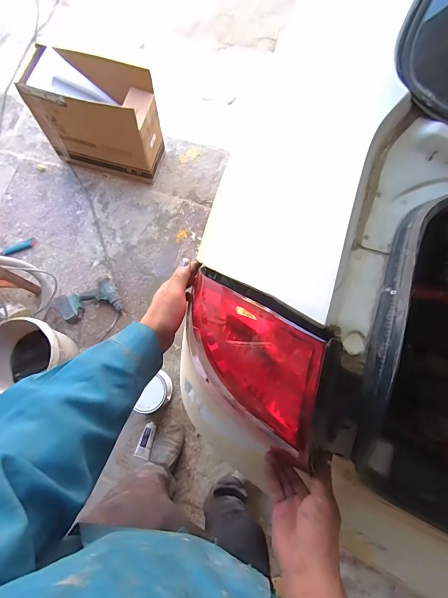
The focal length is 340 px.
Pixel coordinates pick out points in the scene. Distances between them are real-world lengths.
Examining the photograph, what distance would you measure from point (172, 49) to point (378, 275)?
88.98 inches

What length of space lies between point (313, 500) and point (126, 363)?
291 mm

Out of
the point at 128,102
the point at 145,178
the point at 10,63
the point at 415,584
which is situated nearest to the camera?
the point at 415,584

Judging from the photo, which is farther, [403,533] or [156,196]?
[156,196]

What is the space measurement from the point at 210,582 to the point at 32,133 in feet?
6.340

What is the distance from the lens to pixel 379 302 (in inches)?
14.37

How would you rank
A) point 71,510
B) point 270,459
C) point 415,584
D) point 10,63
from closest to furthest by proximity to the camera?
point 71,510, point 270,459, point 415,584, point 10,63

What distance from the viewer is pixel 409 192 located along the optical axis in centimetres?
39.1

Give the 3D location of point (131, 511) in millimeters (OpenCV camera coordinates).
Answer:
(-156, 360, 578)

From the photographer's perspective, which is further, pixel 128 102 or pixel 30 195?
pixel 30 195

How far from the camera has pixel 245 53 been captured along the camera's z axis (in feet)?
6.902

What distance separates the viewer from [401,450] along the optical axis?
0.642 meters

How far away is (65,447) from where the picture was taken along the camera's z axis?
0.344 metres

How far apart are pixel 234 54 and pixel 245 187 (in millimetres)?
2018

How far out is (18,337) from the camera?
1295 mm

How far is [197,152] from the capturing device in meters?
1.660

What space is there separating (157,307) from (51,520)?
0.266 m

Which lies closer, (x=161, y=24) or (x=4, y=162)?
(x=4, y=162)

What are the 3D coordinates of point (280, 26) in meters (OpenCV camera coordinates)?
(0.335, -1.629, 2.067)

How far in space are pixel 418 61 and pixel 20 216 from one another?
1645 millimetres

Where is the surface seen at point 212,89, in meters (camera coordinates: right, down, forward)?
(-0.064, -1.172, 1.925)

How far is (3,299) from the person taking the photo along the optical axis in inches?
53.65

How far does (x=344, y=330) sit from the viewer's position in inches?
14.14
